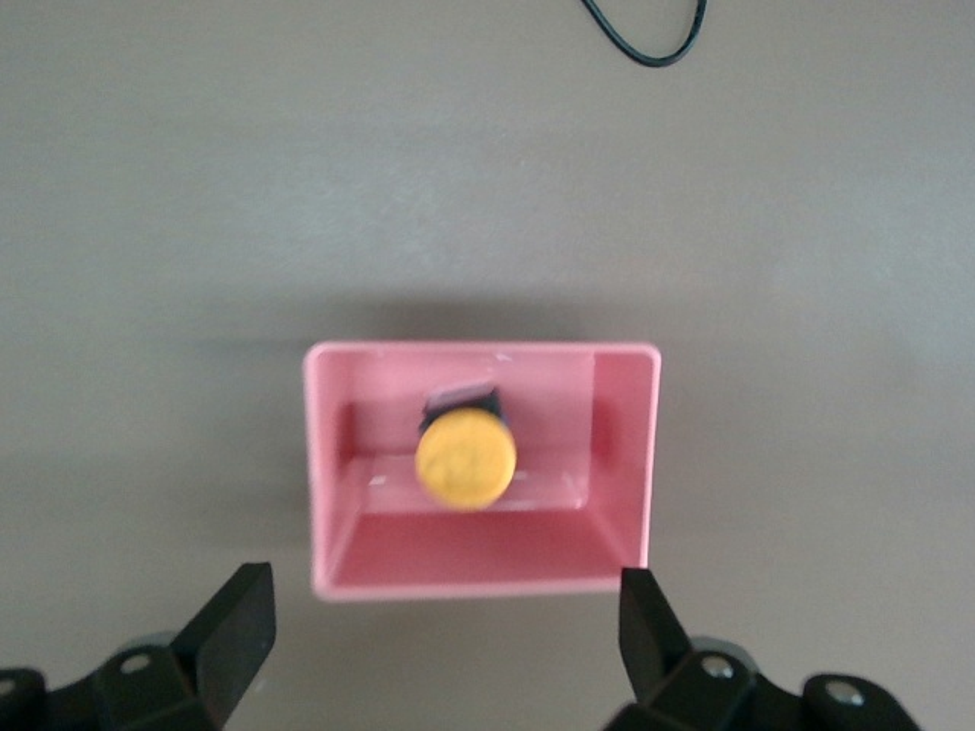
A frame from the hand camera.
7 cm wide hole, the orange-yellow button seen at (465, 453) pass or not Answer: Yes.
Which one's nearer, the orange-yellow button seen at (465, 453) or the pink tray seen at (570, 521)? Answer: The orange-yellow button.
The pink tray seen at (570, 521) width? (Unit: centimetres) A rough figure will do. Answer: Approx. 15 cm.
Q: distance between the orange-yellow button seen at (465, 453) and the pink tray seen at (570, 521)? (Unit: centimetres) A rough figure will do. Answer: Approx. 11 cm.
